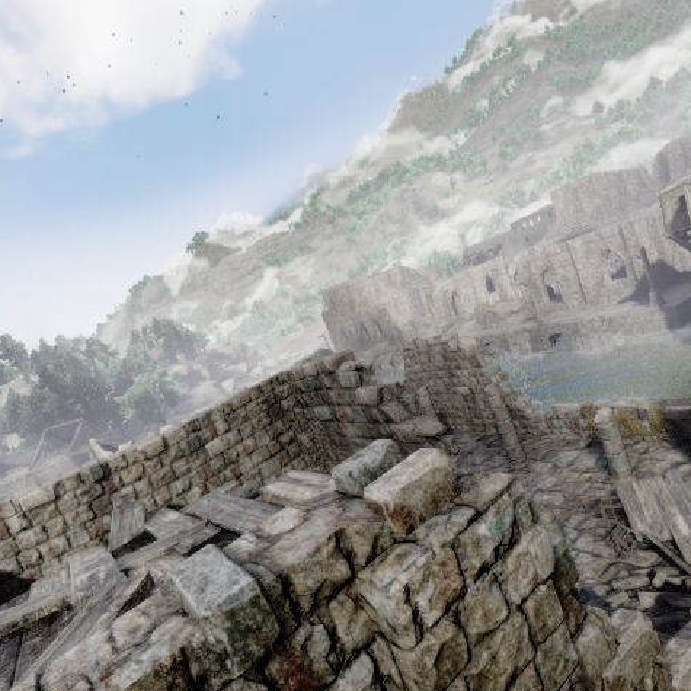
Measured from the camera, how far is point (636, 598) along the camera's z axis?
9.52 m

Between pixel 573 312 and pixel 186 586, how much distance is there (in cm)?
5038

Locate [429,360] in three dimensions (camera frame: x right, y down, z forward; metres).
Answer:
(4.00, 0.82, 23.13)

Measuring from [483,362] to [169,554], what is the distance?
55.3ft

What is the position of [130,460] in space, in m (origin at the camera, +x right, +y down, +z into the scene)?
(-5.25, 2.82, 10.73)

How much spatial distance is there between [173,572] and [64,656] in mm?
705

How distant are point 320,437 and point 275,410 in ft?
4.89

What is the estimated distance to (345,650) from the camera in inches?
104

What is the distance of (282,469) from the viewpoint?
12969 mm

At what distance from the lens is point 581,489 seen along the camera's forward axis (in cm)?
1500

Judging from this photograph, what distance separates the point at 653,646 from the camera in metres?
4.33

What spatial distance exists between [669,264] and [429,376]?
32.6m

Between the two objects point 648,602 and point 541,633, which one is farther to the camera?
point 648,602

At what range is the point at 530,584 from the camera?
3131 millimetres

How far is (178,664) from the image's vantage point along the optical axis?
2.13 meters

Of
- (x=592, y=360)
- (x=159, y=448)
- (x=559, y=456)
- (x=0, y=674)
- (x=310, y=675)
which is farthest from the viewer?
(x=592, y=360)

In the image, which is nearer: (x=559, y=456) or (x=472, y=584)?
(x=472, y=584)

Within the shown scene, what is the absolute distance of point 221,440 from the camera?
1201 cm

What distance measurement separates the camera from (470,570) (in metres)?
2.85

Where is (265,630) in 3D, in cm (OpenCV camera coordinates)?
(-43, 150, 233)

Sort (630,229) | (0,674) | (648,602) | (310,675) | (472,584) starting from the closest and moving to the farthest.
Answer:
(310,675) < (472,584) < (0,674) < (648,602) < (630,229)

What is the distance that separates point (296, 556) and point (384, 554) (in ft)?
1.93

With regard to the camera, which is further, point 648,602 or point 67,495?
point 67,495
